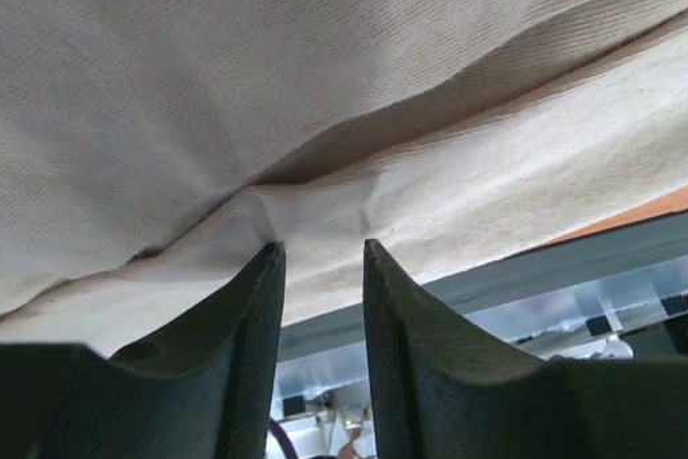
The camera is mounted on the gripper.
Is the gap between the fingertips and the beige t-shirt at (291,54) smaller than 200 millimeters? Yes
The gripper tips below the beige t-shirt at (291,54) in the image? Yes
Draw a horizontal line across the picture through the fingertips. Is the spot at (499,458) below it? Yes
